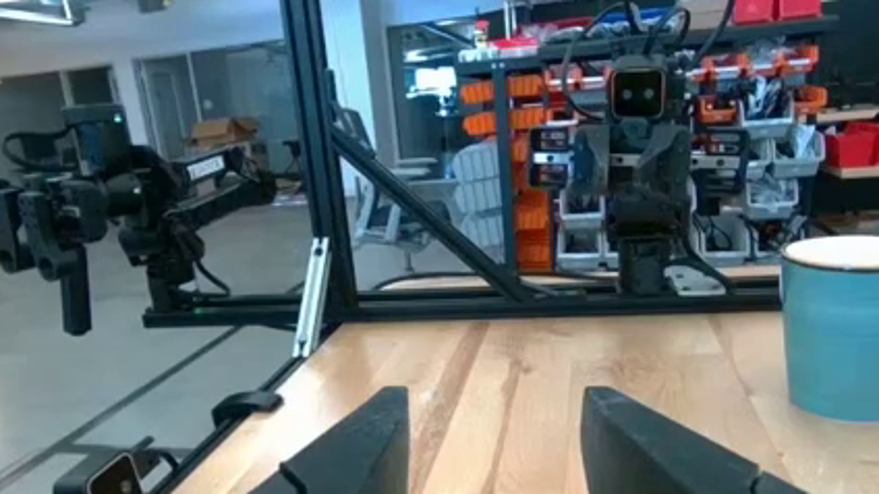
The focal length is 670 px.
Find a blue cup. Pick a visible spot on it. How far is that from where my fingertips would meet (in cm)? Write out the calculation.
Where the fingertips would meet: pixel (492, 412), depth ≈ 10.9 cm
Blue cup: pixel (855, 277), depth ≈ 43.8 cm
Ahead = object depth - fingertip depth = 43.8 - 10.9 = 32.9 cm
Right of the fingertips ≈ 27.1 cm
Down from the fingertips ≈ -3.2 cm
Straight-line distance = √(ahead² + right² + down²) = √(32.9² + 27.1² + (-3.2)²) = 42.7 cm
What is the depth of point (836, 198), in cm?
227.0
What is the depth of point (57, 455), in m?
2.442
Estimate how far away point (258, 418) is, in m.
0.581
